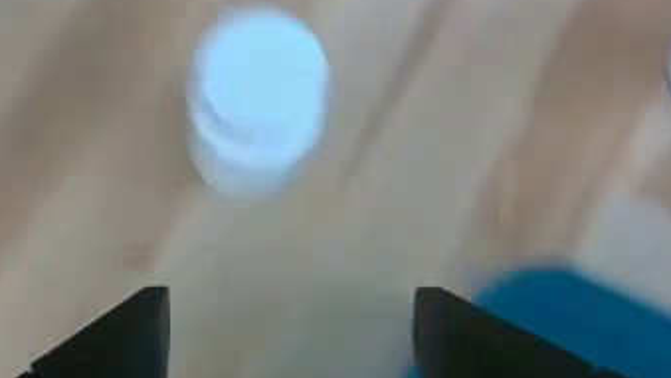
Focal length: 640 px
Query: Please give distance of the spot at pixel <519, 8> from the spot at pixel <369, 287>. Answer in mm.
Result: Just about 133mm.
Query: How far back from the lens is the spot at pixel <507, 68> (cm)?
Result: 27.1cm, roughly.
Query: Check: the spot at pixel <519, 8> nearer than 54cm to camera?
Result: Yep
